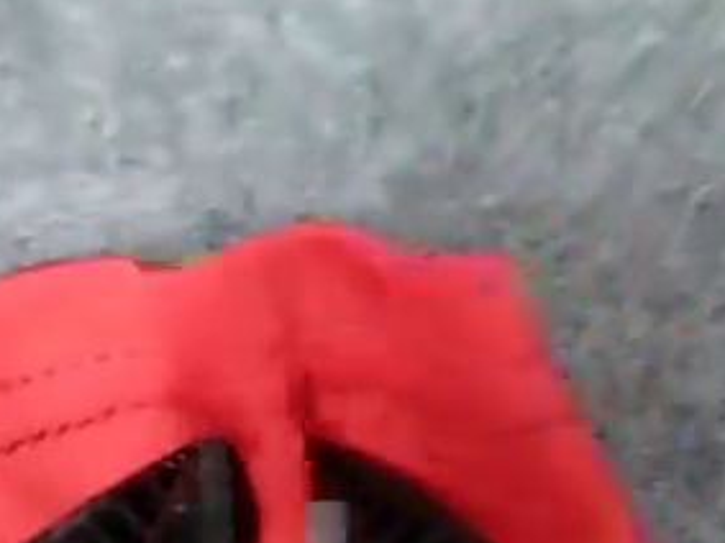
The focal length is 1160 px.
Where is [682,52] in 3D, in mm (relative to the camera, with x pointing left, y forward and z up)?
(-32, 122, 22)

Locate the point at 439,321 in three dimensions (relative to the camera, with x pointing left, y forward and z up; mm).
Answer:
(-8, 121, -5)

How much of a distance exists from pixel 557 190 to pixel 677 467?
0.04 m

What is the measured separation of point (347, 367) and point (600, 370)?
3.0 cm

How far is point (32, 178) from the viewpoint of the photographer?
11.7 cm

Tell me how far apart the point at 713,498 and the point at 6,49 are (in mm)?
93

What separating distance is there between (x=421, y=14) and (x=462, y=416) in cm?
4.2

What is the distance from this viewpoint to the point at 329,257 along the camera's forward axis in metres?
0.12

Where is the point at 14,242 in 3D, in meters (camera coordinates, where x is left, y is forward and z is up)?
(0.036, 0.118, 0.003)

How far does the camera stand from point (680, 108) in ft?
0.41

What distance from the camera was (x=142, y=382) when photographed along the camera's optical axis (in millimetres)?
121

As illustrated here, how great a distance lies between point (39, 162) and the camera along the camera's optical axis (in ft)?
0.38

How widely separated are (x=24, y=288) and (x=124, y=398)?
15 millimetres

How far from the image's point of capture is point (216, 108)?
11.7 centimetres

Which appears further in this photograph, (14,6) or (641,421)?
(641,421)

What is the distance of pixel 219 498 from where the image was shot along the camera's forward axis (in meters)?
0.12

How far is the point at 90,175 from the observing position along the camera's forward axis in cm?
11.7

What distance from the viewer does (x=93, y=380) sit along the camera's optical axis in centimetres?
12.0

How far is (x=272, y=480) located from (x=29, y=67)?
49 millimetres
